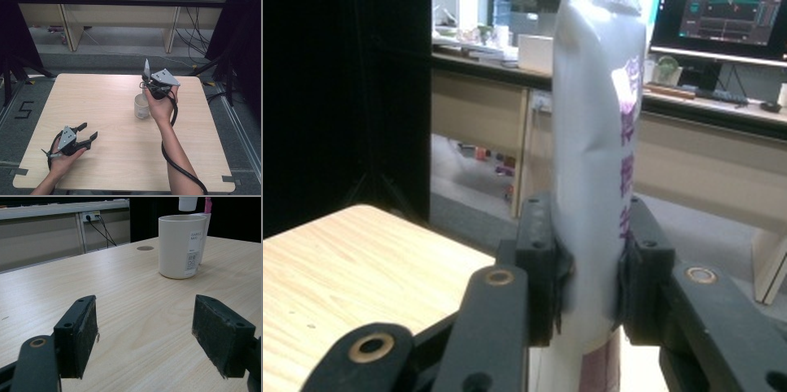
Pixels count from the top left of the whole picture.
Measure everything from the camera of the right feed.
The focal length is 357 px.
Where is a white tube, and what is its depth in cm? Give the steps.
Pixel: (597, 164)
Edge pixels: (553, 176), (632, 176)
Size in pixels = 632 - 553 = 79 px
True size ≈ 1.7 cm
Depth = focal length · true size / size in pixels = 357 · 1.7 / 79 = 7.7 cm
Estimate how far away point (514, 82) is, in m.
1.067
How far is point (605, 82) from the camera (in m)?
0.069
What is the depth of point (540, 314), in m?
0.078
